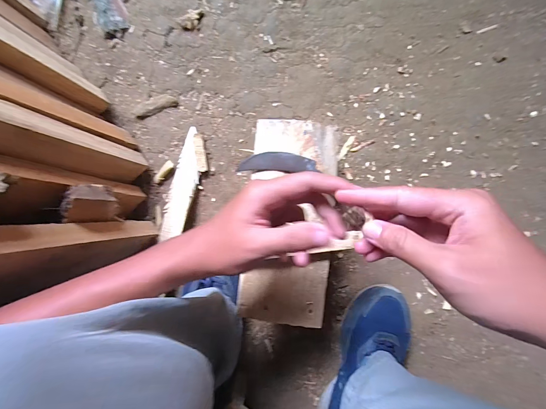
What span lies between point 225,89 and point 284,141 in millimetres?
204

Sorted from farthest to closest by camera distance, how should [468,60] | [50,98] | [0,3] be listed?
[468,60], [0,3], [50,98]

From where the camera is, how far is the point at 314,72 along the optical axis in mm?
495

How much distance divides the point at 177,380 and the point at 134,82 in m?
0.52

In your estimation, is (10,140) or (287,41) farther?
(287,41)

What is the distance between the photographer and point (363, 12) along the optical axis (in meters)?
0.49

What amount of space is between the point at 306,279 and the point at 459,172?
34.7 cm

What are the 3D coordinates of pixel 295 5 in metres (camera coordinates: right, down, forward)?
(0.040, -0.348, 0.487)

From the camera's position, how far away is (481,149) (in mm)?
491

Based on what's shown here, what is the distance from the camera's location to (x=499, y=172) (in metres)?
0.49

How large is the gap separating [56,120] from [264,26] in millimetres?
358

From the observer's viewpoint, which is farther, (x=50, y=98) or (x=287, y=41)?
(x=287, y=41)

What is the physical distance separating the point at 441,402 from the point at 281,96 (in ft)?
1.59

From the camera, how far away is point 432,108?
19.33 inches

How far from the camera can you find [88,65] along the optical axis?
20.13 inches

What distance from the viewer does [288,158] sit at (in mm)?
367

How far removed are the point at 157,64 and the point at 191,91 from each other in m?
0.08

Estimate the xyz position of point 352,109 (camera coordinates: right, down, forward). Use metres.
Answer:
(0.140, -0.168, 0.494)

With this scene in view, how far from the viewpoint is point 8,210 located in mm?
279

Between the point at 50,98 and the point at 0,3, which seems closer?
the point at 50,98

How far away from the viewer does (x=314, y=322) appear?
0.37 metres

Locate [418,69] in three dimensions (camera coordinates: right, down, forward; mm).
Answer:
(258, -240, 493)

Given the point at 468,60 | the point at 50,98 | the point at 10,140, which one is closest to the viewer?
the point at 10,140
